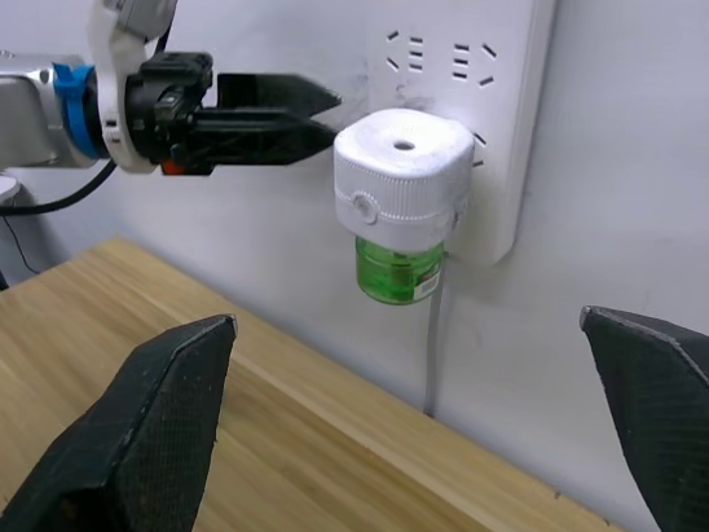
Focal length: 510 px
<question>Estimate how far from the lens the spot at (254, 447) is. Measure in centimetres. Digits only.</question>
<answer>39.1</answer>
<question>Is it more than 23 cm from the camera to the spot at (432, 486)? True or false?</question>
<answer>true</answer>
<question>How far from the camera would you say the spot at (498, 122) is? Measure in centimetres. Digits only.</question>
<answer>23.3</answer>
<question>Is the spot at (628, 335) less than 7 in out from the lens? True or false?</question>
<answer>true</answer>
